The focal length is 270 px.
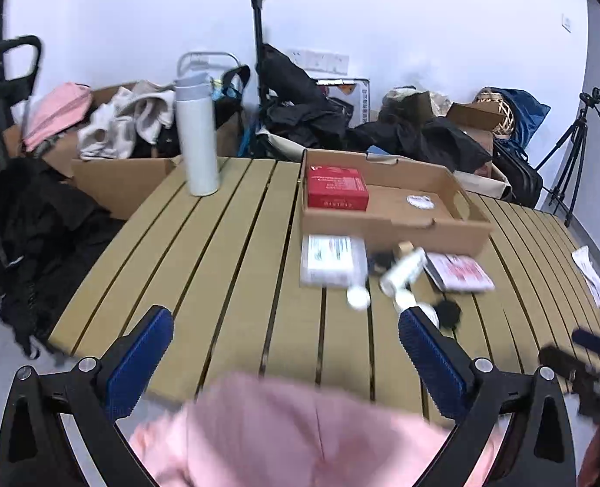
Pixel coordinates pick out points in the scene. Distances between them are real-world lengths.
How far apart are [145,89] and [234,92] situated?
0.299 meters

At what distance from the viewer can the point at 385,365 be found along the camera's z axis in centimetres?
26.7

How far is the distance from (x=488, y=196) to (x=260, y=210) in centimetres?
60.1

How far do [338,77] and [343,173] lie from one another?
0.687m

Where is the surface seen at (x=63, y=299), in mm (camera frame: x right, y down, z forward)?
(-573, 147, 454)

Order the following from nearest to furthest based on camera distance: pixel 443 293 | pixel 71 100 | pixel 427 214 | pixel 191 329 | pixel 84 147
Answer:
pixel 191 329 → pixel 443 293 → pixel 427 214 → pixel 84 147 → pixel 71 100

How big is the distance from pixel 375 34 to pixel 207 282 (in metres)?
1.054

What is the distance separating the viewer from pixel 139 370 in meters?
0.071

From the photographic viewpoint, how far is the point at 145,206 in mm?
447

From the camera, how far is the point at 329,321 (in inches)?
12.20

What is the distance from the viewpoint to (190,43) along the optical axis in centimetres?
83.0

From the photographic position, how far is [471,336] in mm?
294

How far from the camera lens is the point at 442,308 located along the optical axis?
0.298m

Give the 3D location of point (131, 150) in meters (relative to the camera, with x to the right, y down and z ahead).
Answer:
(-0.467, -0.257, 0.607)

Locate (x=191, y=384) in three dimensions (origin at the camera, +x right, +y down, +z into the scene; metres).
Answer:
(-0.110, 0.149, 0.235)

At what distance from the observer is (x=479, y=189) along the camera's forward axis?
62.4 cm

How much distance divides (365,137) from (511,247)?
483 millimetres

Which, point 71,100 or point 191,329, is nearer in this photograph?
point 191,329

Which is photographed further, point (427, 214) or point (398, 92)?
point (398, 92)

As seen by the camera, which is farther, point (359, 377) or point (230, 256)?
point (230, 256)

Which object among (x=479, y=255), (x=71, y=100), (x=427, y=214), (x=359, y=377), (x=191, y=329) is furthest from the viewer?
(x=71, y=100)

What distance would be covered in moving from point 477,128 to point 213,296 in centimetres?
87.2

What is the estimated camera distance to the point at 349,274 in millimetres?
322
